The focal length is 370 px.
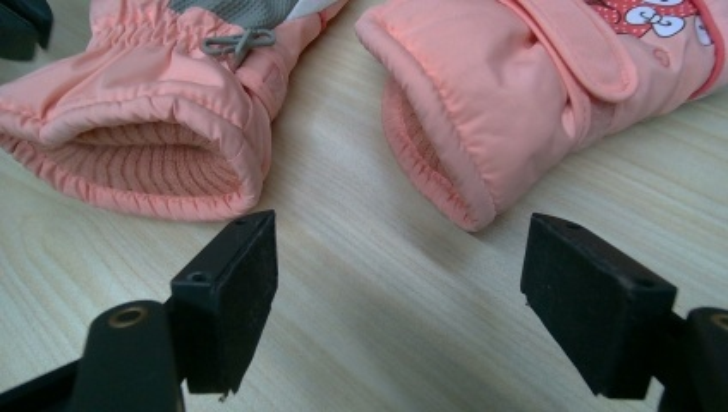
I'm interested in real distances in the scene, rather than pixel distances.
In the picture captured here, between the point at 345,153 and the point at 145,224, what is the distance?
87mm

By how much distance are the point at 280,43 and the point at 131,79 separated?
5.8 cm

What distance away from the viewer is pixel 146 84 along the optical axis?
0.361 ft

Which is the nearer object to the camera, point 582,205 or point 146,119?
point 146,119

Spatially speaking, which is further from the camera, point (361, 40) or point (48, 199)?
point (48, 199)

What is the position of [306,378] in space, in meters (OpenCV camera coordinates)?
(-0.018, 0.056, 0.122)

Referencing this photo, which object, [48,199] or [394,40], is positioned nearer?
[394,40]

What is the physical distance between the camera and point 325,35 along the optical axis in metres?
0.184

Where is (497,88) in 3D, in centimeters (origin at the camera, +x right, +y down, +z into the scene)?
(3.8, -3.3, 10.5)

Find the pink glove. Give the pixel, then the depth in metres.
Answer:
(548,95), 0.109 metres

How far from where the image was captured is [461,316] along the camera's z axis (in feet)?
0.409

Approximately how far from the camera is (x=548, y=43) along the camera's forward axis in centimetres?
11.3

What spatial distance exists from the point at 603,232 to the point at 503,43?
2.94 inches

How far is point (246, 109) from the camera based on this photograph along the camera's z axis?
12.2 centimetres

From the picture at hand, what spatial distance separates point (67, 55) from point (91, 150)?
10.4 centimetres

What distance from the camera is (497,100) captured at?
4.13 inches

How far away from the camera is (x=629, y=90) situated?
0.364 ft

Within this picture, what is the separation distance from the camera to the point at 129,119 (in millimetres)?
109
